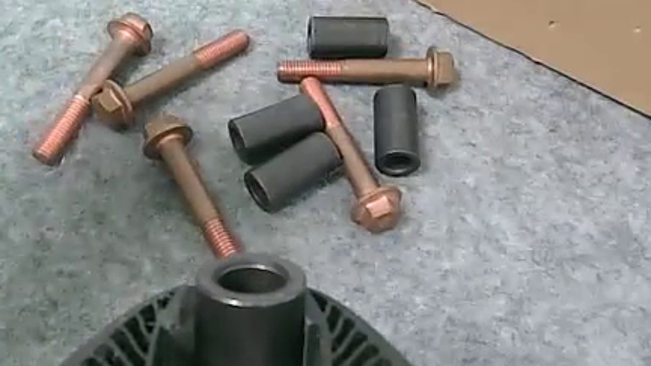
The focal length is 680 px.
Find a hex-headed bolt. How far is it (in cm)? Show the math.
Position in the image: (169, 136)
Edge pixels: (152, 119), (240, 245)
Apparent size = √((240 − 152)² + (245 − 119)²) = 154 px
Actual size ≈ 5.9 cm
Distance = focal length × actual size ÷ apparent size = 680 × 5.9 ÷ 154 = 26.1 cm
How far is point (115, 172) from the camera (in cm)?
26.8
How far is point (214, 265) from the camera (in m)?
0.128
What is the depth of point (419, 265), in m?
0.256
